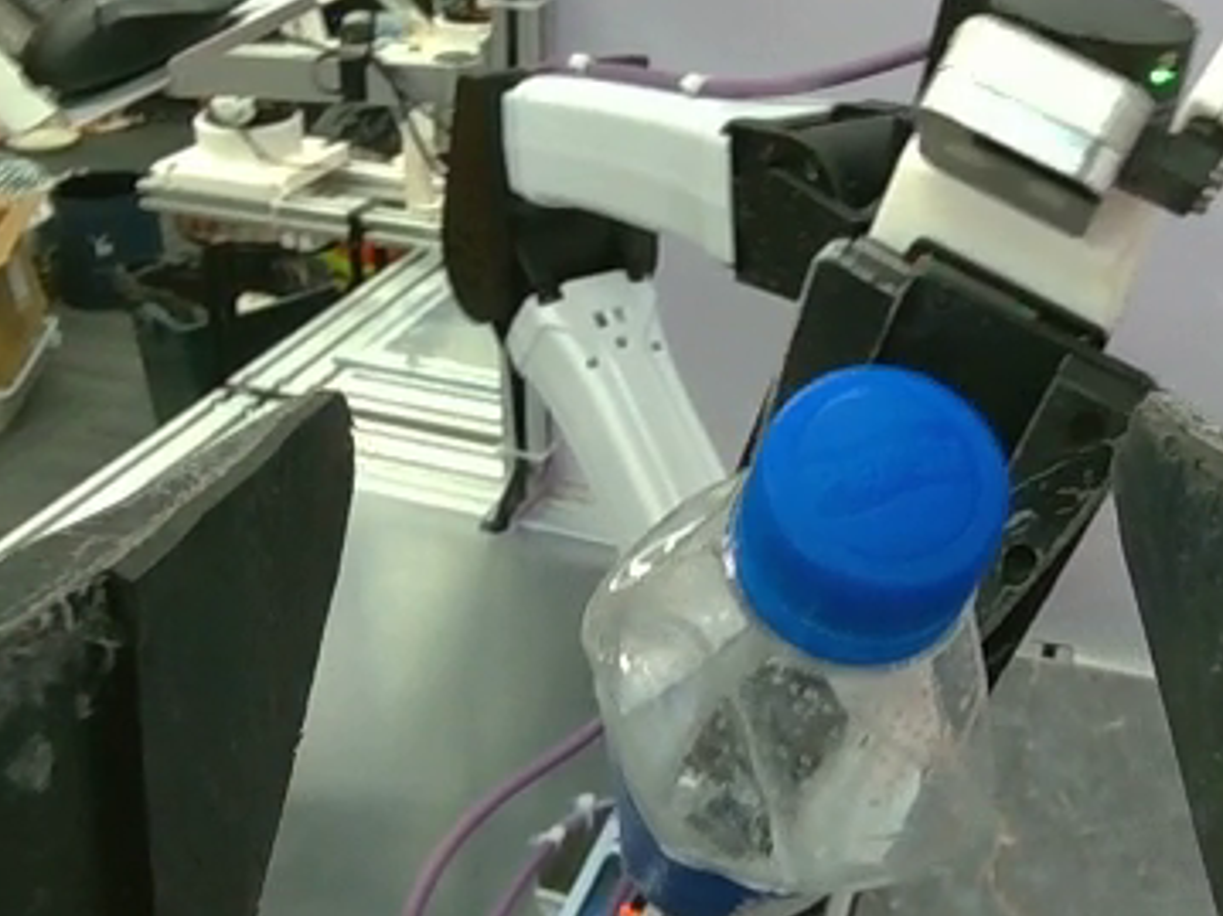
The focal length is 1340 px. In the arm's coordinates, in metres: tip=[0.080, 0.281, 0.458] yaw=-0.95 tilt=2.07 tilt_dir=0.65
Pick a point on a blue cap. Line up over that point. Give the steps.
Blue cap: pixel (873, 498)
Going straight down, the gripper lands at: (726, 515)
Gap right in the image: about 0.017 m
Gap up in the image: about -0.001 m
Image right, in the arm's axes = (cos(yaw), sin(yaw)) = (cos(-0.95), sin(-0.95)) = (0.582, -0.813)
Image up, in the arm's axes = (-sin(yaw), cos(yaw)) = (0.813, 0.582)
Move = gap right * image right + gap up * image up = 0.017 * (0.582, -0.813) + (-0.001) * (0.813, 0.582) = (0.009, -0.014) m
New position = tip + move = (0.080, 0.281) + (0.009, -0.014) = (0.089, 0.267) m
Length of the move = sqrt(0.009^2 + (-0.014)^2) = 0.017 m
Lined up already (within 0.02 m)? 0.017 < 0.02, so yes
